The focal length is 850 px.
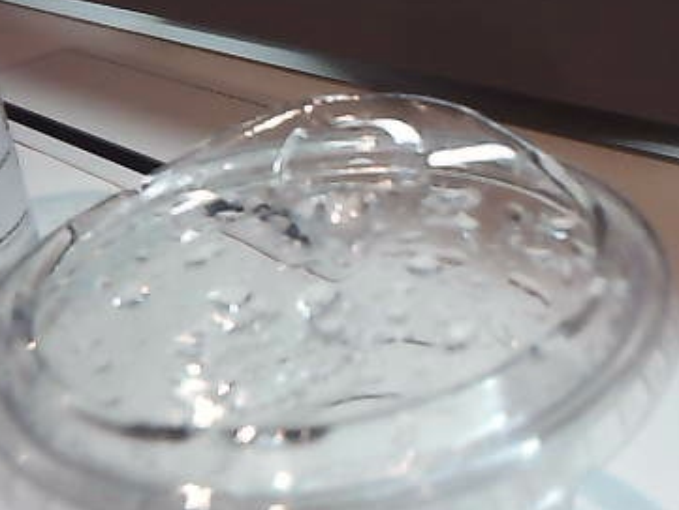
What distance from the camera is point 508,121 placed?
442 millimetres

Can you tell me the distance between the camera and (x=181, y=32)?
634 mm

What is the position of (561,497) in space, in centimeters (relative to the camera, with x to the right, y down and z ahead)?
(5.6, 6.2, 21.1)

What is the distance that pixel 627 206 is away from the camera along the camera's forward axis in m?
0.330

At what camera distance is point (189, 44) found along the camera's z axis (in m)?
0.627

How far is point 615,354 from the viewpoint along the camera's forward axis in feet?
0.845

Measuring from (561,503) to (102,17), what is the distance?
1.948 ft

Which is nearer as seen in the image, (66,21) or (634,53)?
(634,53)

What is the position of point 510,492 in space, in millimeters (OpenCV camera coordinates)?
(44, 61, 215)

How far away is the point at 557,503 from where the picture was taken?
210 millimetres

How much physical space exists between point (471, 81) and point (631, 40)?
122 mm

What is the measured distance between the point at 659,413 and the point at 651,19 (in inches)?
7.03

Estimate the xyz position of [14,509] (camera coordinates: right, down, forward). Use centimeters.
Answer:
(-9.1, 7.1, 24.3)

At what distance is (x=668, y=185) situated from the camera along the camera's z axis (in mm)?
356

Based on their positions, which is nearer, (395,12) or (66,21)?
(395,12)

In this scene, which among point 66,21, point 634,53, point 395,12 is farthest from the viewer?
point 66,21

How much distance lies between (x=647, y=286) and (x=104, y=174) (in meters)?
0.279

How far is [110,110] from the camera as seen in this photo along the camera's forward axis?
0.526m

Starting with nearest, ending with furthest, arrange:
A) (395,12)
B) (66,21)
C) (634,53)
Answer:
(634,53) < (395,12) < (66,21)

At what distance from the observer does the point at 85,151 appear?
1.555 ft

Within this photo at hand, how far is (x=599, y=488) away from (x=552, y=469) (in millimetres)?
13

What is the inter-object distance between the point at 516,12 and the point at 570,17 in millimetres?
29
